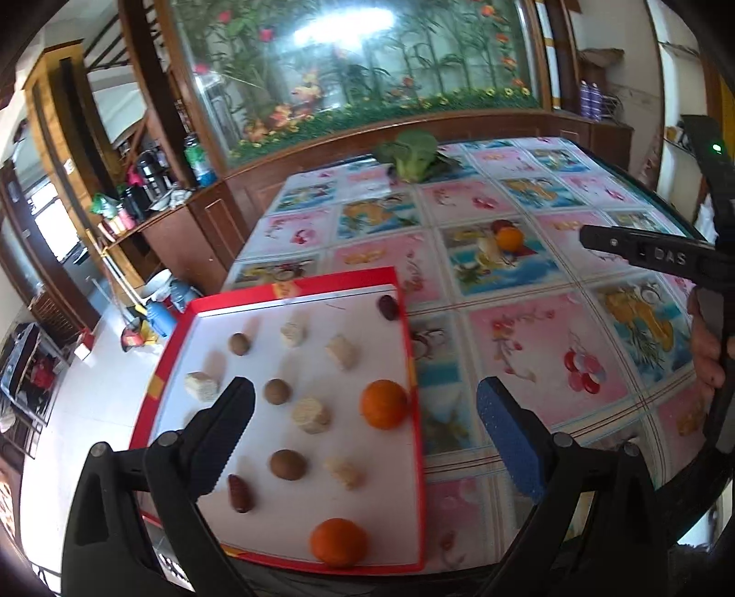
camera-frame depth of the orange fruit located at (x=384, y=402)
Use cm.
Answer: Approximately 17.4 cm.
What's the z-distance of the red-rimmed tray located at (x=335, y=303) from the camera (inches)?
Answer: Close to 11.5 in.
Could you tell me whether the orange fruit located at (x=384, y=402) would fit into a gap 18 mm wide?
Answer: nope
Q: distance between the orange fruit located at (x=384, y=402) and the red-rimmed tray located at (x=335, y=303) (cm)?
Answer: Around 14.0 cm, point to point.
